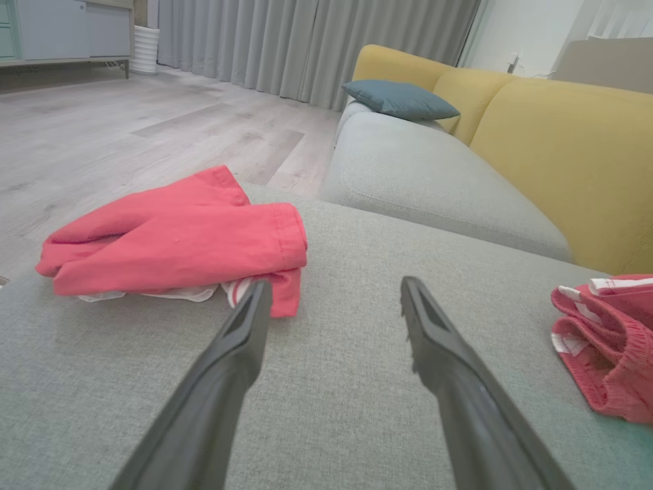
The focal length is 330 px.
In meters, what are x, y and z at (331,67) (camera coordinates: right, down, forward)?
(0.055, -1.843, 3.492)

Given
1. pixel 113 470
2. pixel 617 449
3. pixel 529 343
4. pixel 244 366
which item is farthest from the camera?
pixel 529 343

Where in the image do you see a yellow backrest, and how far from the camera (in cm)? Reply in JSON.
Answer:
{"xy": [613, 156], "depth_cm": 72.1}

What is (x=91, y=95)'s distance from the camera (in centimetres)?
203.7

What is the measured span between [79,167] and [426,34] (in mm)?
3324

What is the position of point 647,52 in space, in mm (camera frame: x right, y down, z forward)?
(1108, -669, 1080)

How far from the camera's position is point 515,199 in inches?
32.80

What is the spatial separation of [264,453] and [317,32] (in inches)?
152.90

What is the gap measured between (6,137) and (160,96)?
1.27 meters

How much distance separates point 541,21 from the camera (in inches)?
72.45

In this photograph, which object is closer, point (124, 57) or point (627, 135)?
point (627, 135)

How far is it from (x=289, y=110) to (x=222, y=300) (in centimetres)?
309.2

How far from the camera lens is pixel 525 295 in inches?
14.34

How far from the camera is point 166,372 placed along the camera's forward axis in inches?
8.21

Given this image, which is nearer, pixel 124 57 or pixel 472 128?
pixel 472 128

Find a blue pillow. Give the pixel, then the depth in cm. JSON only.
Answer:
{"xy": [398, 101], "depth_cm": 164.5}

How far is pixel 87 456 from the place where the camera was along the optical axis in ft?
0.54

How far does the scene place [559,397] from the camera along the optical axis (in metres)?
0.25

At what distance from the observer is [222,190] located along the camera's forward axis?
0.34 meters
